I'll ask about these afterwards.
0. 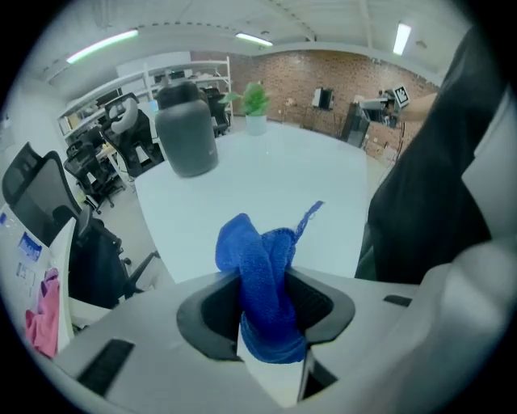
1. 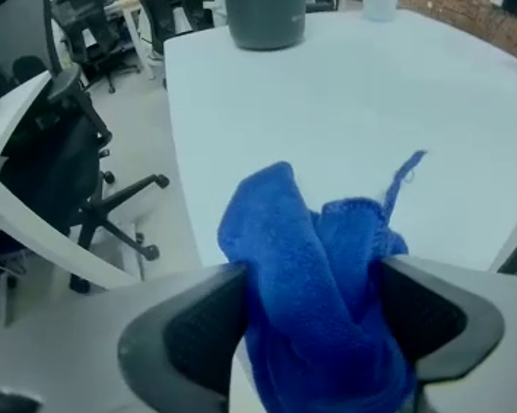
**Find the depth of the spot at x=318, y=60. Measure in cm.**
about 26.3 cm

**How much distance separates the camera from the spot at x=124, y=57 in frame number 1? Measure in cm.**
about 222.5 cm

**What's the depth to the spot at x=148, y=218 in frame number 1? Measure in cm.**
about 108.0 cm

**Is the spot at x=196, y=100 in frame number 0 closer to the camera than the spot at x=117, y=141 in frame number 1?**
yes

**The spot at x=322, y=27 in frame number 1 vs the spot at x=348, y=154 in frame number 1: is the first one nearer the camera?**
no

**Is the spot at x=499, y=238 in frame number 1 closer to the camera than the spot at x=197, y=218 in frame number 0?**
yes

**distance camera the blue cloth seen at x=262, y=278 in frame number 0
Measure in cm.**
about 7.9 cm

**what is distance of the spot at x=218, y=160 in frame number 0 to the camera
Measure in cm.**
about 35.0 cm

